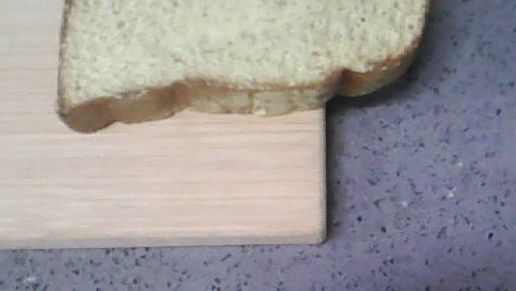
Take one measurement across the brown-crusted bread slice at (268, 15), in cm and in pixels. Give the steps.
Actual span: about 13.6 cm
Edges: (65, 15), (425, 15)
Apparent span = 425 - 65 = 360 px
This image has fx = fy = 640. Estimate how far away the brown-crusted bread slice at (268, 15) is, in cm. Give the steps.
Depth = focal length * actual span / apparent span = 640 * 13.6 / 360 = 24.2 cm
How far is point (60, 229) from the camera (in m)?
0.236
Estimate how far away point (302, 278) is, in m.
0.245
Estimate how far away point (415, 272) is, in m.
0.246
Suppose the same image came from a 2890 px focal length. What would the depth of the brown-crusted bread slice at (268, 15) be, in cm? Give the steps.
Depth = focal length * actual span / apparent span = 2890 * 13.6 / 360 = 109.2 cm
